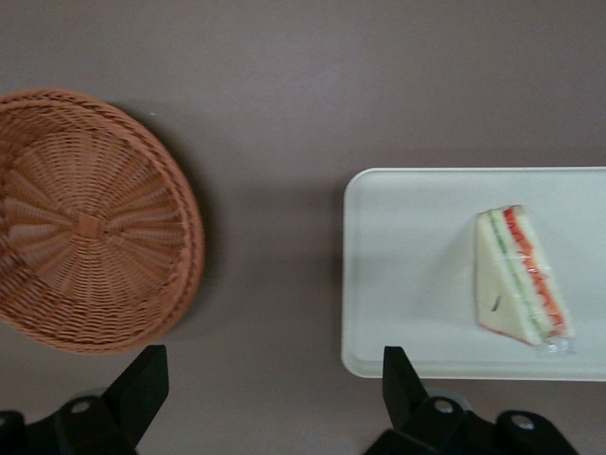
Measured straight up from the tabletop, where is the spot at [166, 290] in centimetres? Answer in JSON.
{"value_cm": 2.5}

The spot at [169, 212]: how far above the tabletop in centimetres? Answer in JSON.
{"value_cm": 1.6}

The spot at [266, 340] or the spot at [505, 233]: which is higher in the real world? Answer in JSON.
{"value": "spot at [505, 233]"}

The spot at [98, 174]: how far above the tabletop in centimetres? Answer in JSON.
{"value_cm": 1.7}

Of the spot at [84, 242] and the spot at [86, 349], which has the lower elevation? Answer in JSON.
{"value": "spot at [84, 242]"}

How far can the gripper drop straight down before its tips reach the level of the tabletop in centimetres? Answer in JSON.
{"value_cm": 27.4}

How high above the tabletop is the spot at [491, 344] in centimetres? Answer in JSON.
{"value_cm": 0.0}

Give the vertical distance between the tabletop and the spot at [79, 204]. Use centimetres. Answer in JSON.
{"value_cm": 1.6}

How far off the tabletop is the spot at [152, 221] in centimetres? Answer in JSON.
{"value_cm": 1.6}

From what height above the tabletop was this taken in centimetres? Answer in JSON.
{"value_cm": 41.6}

